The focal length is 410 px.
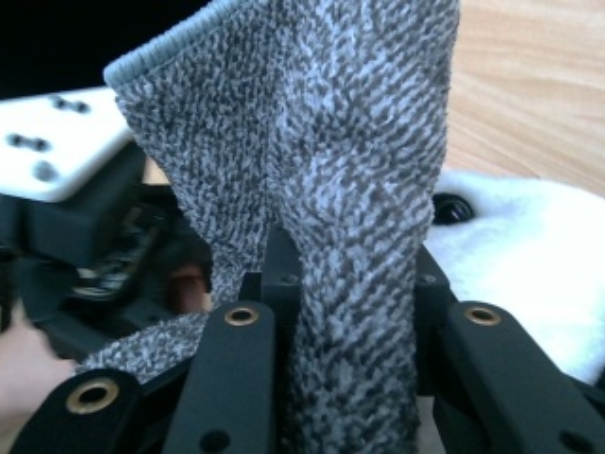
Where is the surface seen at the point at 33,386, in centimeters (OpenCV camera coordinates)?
(-11.9, 7.0, 18.0)

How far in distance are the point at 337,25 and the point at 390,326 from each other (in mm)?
55

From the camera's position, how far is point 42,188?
11.4 cm

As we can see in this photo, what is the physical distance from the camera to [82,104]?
0.429ft

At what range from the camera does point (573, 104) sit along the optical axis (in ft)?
0.808

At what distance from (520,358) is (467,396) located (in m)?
0.010

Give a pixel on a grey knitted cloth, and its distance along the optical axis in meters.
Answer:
(329, 122), 0.076 meters

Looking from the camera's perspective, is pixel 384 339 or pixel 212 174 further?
pixel 212 174

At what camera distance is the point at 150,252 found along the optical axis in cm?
16.4

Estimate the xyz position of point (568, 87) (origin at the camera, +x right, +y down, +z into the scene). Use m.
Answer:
(0.165, -0.086, 0.253)

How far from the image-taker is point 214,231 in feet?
0.342

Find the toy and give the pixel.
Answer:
(545, 263)

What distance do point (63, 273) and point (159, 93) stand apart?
9.4 centimetres

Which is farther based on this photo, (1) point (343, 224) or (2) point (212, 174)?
(2) point (212, 174)

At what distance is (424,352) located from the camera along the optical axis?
7.8 cm

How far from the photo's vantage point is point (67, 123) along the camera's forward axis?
12.6 cm

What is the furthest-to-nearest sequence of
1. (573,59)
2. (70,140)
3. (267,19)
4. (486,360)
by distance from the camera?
1. (573,59)
2. (70,140)
3. (267,19)
4. (486,360)

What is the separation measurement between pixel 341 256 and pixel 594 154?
0.743ft

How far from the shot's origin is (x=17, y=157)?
117mm
